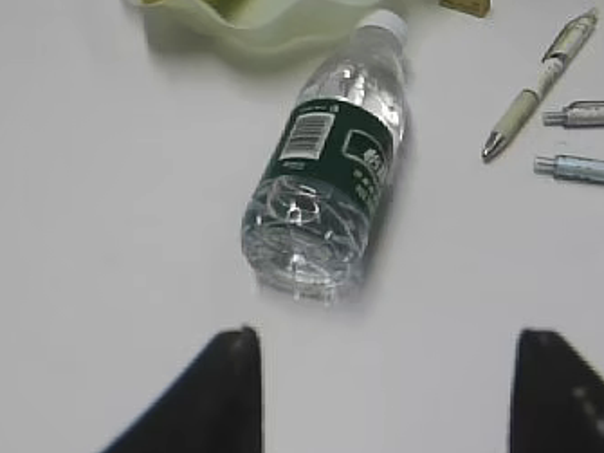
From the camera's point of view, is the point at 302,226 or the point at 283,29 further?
the point at 283,29

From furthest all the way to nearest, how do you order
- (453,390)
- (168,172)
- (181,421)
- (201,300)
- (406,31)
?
1. (406,31)
2. (168,172)
3. (201,300)
4. (453,390)
5. (181,421)

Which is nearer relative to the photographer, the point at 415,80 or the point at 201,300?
the point at 201,300

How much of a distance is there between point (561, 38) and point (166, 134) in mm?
243

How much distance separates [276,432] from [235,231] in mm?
114

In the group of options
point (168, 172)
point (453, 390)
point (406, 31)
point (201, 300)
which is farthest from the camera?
point (406, 31)

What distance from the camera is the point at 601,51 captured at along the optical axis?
52.3 centimetres

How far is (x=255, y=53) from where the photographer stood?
552mm

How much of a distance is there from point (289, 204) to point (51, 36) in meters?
0.264

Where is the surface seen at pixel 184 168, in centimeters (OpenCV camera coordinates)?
(-6.5, -3.2, 49.7)

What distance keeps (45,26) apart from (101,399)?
0.943ft

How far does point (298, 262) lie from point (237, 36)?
0.527 feet

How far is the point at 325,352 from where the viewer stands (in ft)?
1.359

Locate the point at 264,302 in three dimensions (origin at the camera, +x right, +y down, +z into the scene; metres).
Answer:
(-0.018, 0.036, 0.436)

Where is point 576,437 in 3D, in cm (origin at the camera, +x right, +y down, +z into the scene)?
(2.7, 2.1, 8.9)

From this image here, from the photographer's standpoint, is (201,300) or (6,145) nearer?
(201,300)

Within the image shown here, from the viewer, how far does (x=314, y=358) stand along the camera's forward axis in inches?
16.29

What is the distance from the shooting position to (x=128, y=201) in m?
0.487

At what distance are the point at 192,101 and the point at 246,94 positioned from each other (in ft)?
0.106

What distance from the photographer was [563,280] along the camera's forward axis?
1.392 ft

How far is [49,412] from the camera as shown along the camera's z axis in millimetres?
412

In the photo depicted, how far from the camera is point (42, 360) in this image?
16.91 inches

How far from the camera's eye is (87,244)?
0.470 meters
